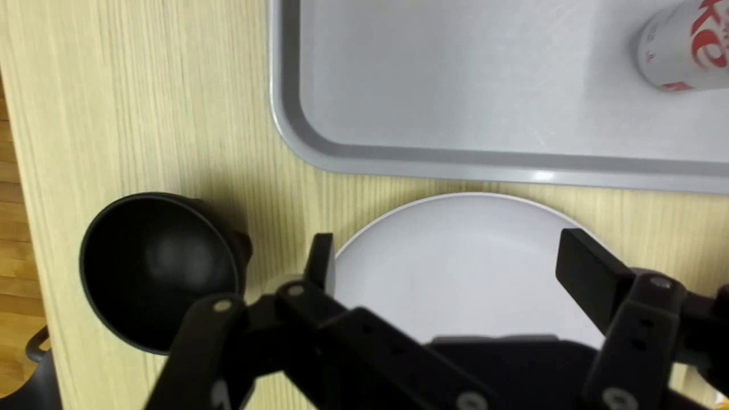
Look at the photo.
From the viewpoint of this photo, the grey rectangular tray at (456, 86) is 11.8in away.
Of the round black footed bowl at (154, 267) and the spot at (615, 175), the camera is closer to the spot at (615, 175).
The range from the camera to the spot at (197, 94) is 12.9in.
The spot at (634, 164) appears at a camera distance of 11.5in.
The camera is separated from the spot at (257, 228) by 13.5in.
